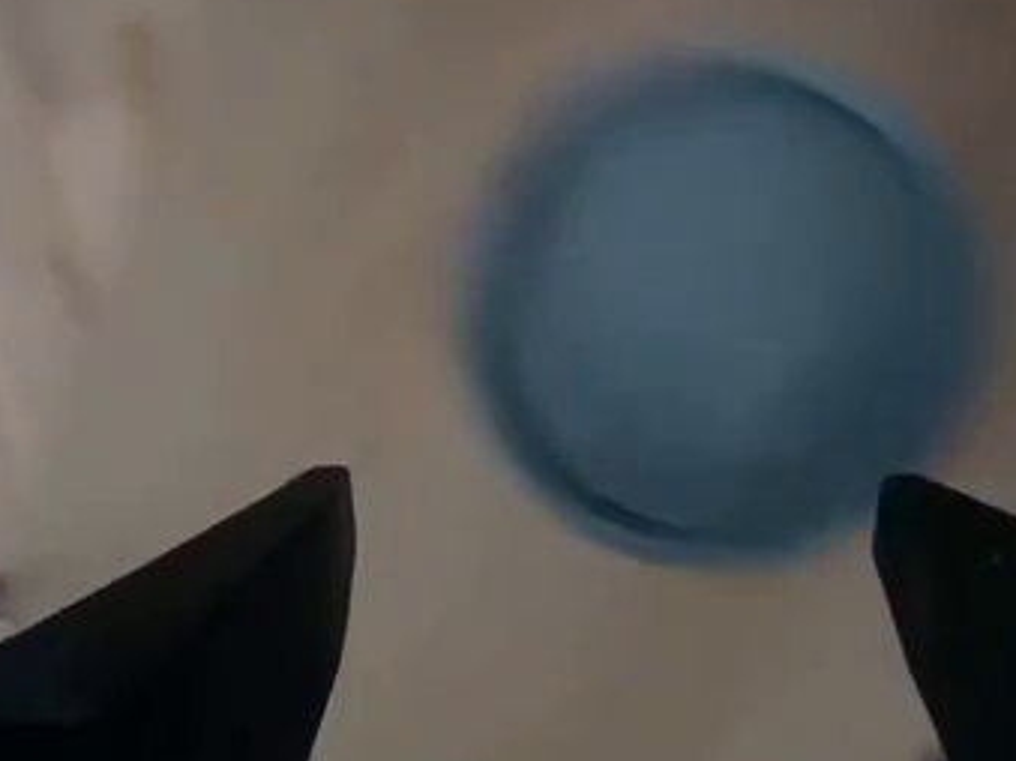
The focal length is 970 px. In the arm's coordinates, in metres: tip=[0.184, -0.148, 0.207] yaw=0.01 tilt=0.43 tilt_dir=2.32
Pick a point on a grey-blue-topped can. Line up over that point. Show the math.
Grey-blue-topped can: pixel (723, 304)
Going straight down, the gripper lands at: (723, 446)
Gap right in the picture ≈ 0.000 m
Gap up in the picture ≈ 0.027 m
Picture right, in the arm's axes = (cos(yaw), sin(yaw)) = (cos(0.01), sin(0.01)) = (1.000, 0.010)
Picture up, in the arm's axes = (-sin(yaw), cos(yaw)) = (-0.010, 1.000)
Move = gap right × picture right + gap up × picture up = 0.000 × (1.000, 0.010) + 0.027 × (-0.010, 1.000) = (0.000, 0.027) m
Target = tip + move = (0.184, -0.148) + (0.000, 0.027) = (0.184, -0.121) m
Length of the move = √(0.000² + 0.027²) = 0.027 m
Lined up before moving (within 0.02 m)? 0.027 ≥ 0.02, so no
